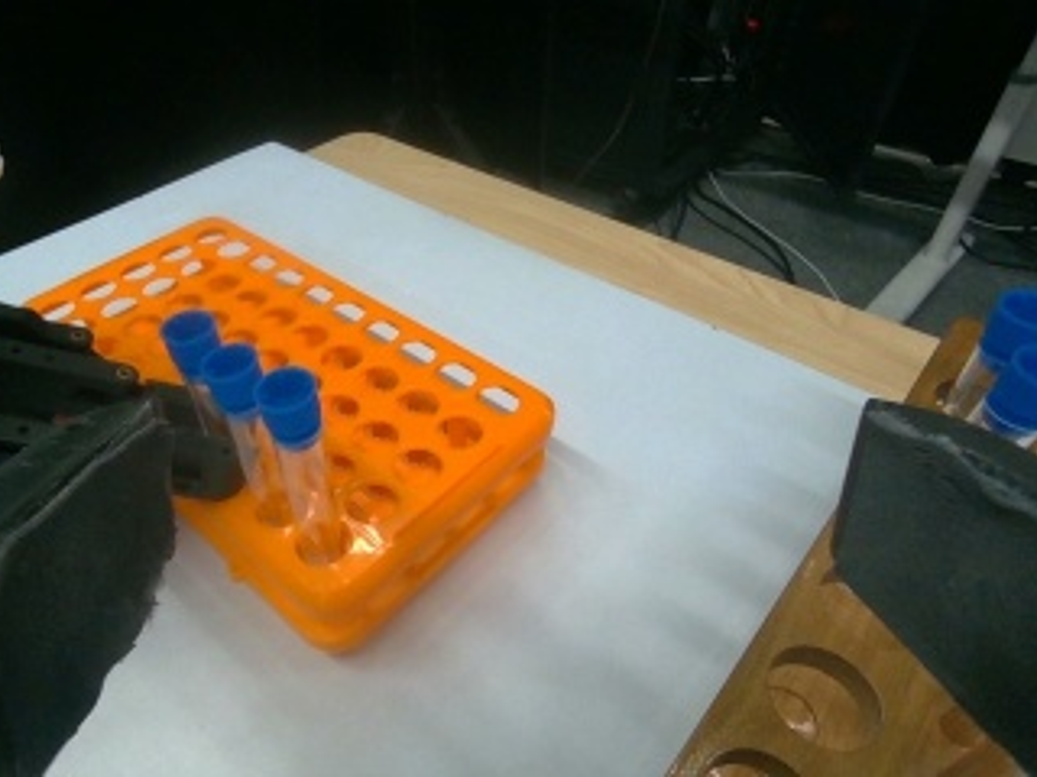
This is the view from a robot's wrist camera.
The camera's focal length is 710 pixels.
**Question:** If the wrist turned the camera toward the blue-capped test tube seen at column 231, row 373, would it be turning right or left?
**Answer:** Left

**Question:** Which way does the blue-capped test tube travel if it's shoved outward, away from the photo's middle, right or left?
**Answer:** Left

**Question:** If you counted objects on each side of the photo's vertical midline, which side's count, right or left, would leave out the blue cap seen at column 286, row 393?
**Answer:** Right

